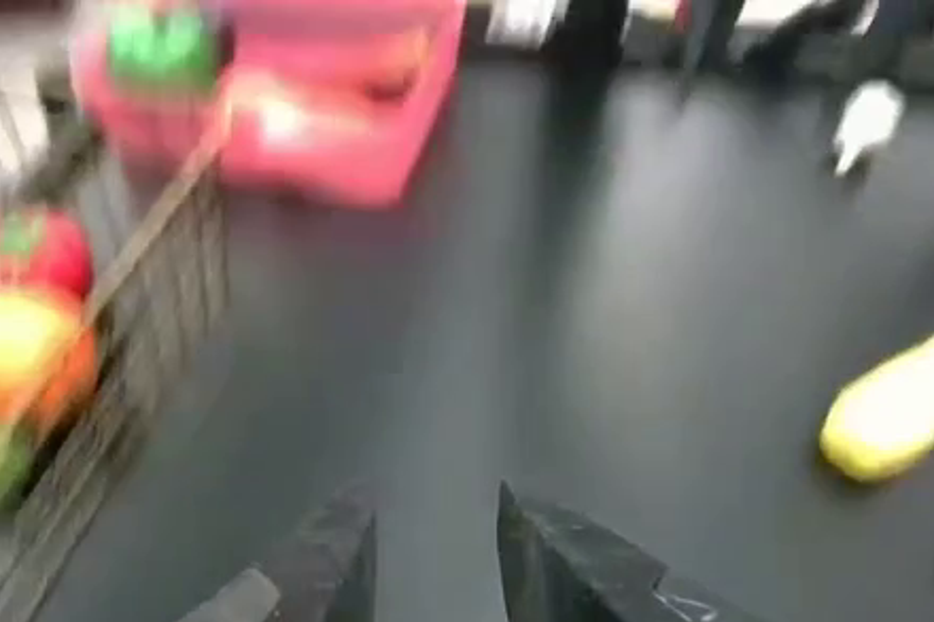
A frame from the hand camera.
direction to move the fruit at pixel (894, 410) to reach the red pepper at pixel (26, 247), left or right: left
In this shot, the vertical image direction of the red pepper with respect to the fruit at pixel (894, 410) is up.
